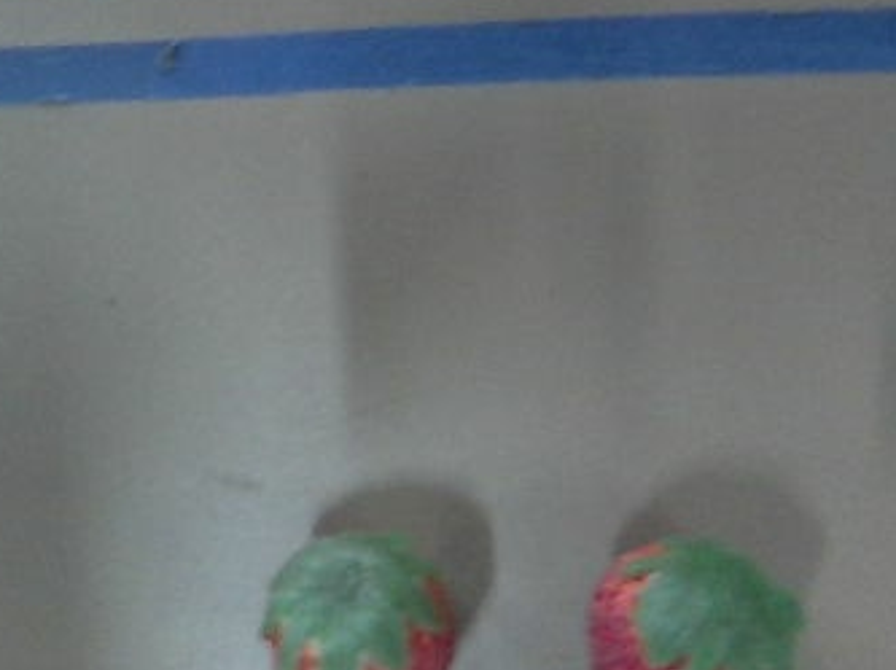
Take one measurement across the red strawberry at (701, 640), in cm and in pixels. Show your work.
Actual size ≈ 3.0 cm
Edges: (590, 640), (795, 640)
Size in pixels = 795 - 590 = 205 px
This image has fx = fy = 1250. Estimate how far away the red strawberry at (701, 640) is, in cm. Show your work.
Distance from the camera = focal length × actual size / size in pixels = 1250 × 3.0 / 205 = 18.3 cm
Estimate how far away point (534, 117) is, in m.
0.206
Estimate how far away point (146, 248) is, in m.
0.219
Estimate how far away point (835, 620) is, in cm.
20.8
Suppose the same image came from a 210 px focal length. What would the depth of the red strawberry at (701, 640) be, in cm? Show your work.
Distance from the camera = focal length × actual size / size in pixels = 210 × 3.0 / 205 = 3.1 cm
